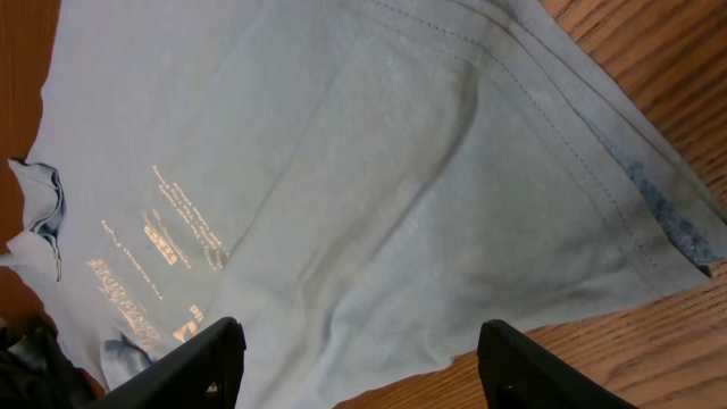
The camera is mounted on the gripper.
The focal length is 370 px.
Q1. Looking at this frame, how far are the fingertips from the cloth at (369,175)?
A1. 11.1 centimetres, roughly.

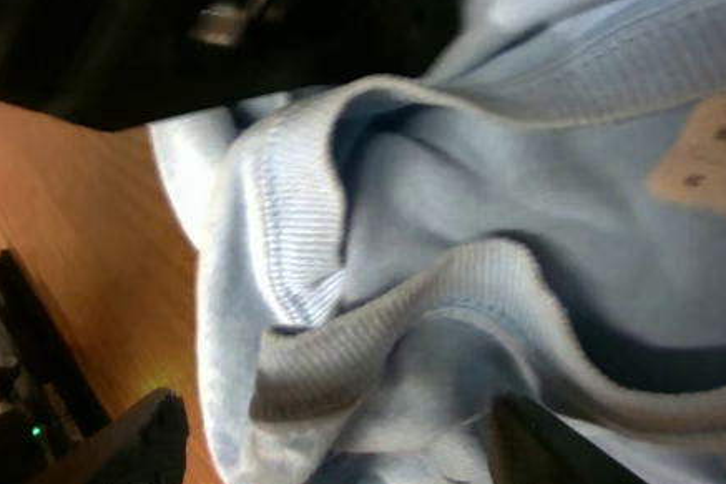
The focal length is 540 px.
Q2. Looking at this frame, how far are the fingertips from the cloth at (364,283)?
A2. 2.7 centimetres, roughly.

